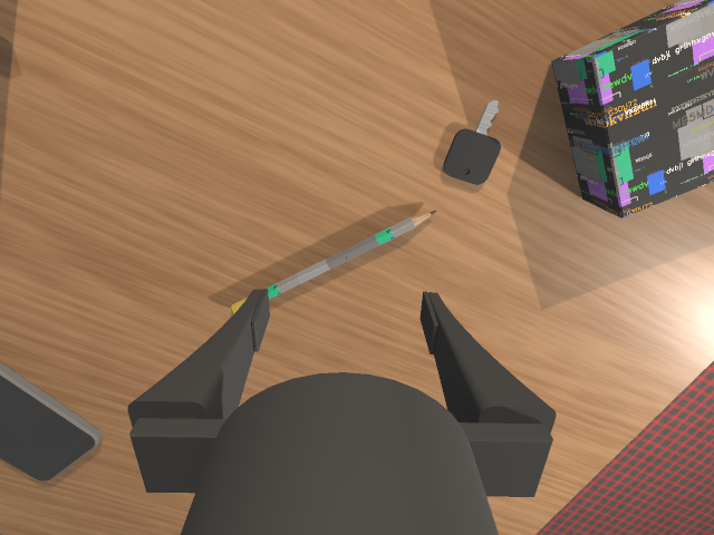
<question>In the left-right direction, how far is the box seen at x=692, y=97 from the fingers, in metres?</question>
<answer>0.161 m to the right</answer>
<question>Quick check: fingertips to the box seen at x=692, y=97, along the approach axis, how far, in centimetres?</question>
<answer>5.0 cm</answer>
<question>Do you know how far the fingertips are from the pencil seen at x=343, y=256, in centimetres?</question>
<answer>7.8 cm</answer>
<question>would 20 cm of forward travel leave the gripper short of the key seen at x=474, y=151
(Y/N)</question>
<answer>N</answer>
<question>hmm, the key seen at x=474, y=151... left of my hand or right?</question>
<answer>right</answer>
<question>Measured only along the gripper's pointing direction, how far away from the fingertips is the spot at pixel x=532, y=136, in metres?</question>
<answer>0.088 m</answer>
